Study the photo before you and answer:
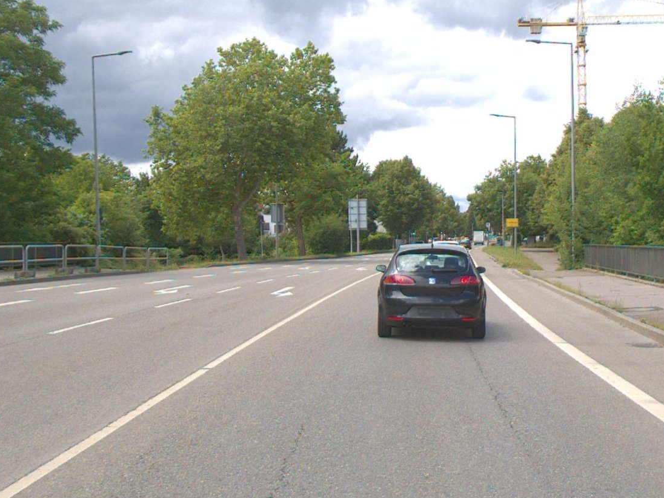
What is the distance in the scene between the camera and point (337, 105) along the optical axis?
225 ft

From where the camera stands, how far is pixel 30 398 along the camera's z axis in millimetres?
9531

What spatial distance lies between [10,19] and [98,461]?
3522 centimetres

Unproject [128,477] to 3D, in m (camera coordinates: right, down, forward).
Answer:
(-1.29, 1.39, 6.42)

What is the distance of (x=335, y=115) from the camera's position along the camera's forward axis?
69397 millimetres

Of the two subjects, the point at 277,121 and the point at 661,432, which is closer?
the point at 661,432

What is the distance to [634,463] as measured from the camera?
6.61 meters

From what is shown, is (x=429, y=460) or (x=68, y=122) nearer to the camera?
(x=429, y=460)

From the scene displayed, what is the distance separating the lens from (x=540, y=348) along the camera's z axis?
14.0 metres

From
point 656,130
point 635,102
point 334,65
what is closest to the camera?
point 656,130

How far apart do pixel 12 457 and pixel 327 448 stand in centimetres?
218

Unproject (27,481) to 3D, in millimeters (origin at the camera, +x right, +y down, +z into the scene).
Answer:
(-1875, 1376, 6272)

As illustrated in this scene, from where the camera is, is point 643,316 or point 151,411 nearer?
point 151,411

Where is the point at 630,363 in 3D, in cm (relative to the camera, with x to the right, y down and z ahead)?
(380, 139, 1220)

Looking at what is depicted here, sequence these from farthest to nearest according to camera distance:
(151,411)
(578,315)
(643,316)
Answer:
(578,315), (643,316), (151,411)

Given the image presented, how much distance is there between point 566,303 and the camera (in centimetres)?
2282

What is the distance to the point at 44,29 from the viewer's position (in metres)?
41.7

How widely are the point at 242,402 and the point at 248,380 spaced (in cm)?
147

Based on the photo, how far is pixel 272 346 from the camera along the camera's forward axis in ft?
45.9

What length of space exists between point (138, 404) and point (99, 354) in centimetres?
417

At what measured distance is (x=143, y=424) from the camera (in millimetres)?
8191

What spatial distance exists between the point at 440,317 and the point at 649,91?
25.6 m

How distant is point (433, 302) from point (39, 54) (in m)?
31.6
